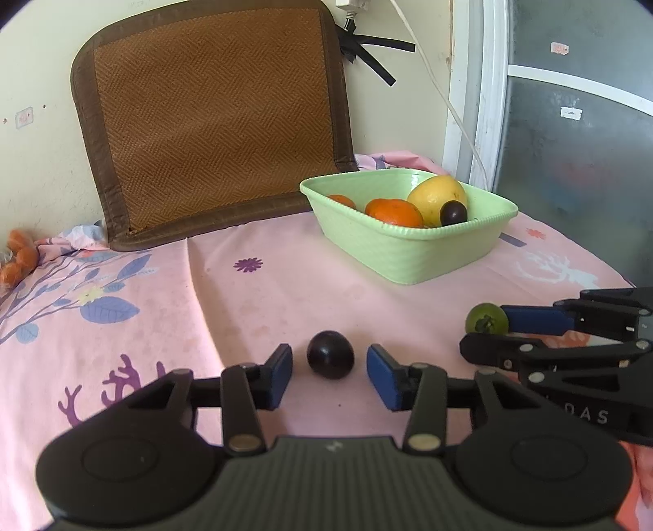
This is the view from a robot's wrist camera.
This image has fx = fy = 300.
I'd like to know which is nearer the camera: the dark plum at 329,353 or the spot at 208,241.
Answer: the dark plum at 329,353
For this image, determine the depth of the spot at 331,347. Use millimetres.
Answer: ~149 millimetres
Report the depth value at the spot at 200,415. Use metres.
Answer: ~0.130 metres
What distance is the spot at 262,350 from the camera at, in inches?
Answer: ~6.8 inches
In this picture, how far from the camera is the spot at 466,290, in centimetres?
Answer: ~22.4 centimetres
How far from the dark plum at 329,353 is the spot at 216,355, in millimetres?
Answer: ~68 millimetres
